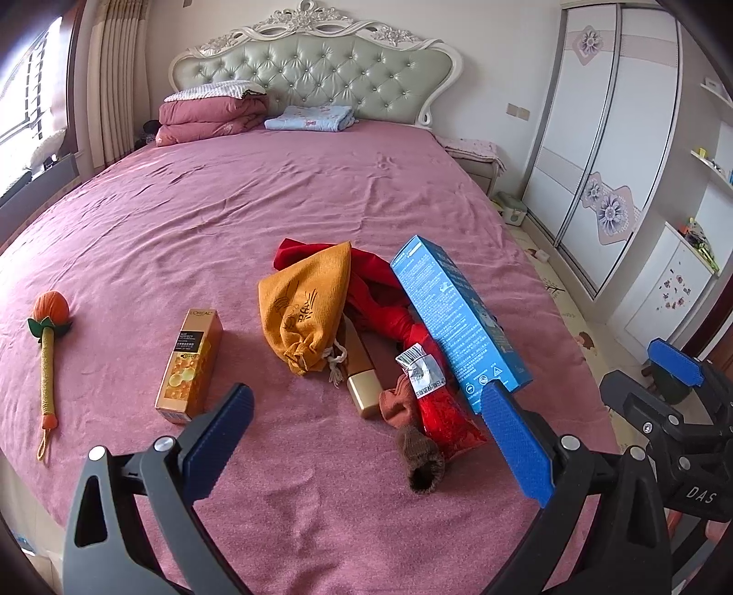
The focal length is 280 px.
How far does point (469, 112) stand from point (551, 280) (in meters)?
1.31

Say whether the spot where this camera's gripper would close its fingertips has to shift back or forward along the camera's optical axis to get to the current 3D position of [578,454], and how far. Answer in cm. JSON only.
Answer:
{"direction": "back", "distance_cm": 7.5}

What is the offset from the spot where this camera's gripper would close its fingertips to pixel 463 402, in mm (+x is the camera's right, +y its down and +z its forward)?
(78, 43, 79)

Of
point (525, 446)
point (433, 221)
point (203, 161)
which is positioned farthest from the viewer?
point (203, 161)

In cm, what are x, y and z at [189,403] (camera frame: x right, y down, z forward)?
(-15.5, 8.5, 19.9)

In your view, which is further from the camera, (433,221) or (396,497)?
(433,221)

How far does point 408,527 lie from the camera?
16.8 cm

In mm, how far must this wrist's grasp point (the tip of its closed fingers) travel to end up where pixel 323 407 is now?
143

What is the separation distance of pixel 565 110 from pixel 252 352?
2.25m

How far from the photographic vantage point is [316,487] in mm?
192

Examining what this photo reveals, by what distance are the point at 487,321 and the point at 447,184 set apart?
670 millimetres

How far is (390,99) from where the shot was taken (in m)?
1.48

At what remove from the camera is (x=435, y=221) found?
56.0 cm

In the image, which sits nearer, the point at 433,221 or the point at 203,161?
the point at 433,221

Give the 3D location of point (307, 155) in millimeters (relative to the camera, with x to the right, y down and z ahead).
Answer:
(-210, -524, 863)

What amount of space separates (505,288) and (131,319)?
1.879 ft

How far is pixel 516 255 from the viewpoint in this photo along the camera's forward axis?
52.6 cm

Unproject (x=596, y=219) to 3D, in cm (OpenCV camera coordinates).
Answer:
(131.2, -50.3, 116.5)

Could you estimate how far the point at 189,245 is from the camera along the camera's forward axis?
420 mm

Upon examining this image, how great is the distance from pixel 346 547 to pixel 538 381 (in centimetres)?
28.2

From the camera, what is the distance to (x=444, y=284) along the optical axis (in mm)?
242

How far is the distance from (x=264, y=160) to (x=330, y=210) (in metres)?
0.48

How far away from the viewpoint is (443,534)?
163mm

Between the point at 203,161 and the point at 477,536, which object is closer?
the point at 477,536

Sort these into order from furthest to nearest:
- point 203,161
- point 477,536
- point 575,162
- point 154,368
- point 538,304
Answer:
1. point 575,162
2. point 203,161
3. point 538,304
4. point 154,368
5. point 477,536

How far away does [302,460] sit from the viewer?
20.9 cm

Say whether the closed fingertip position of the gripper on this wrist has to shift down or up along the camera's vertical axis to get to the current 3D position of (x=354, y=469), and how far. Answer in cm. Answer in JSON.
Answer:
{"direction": "down", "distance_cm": 10.1}
